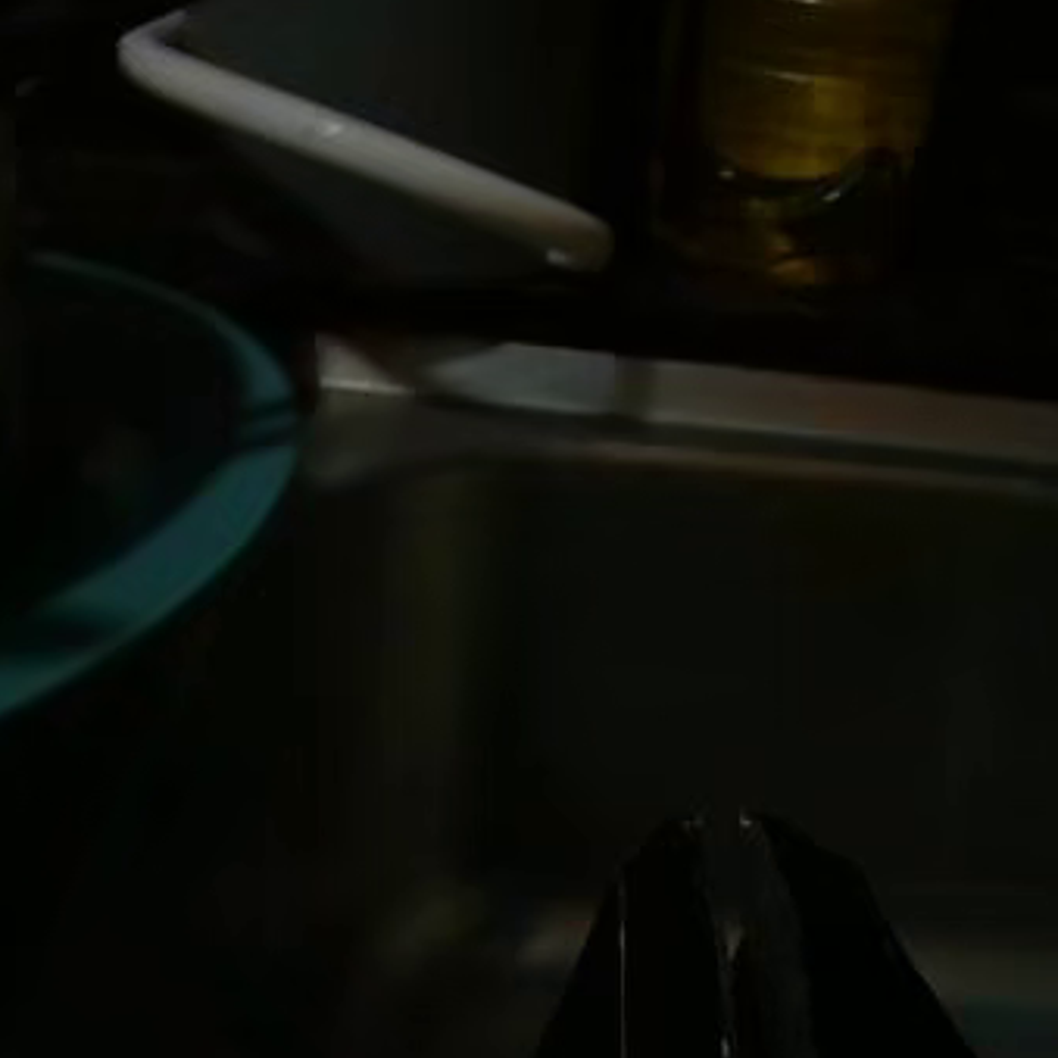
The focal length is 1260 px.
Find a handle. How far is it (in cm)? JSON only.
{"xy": [244, 104], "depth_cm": 27.4}
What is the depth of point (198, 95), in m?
0.279
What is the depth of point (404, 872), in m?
0.402
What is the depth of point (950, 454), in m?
0.347
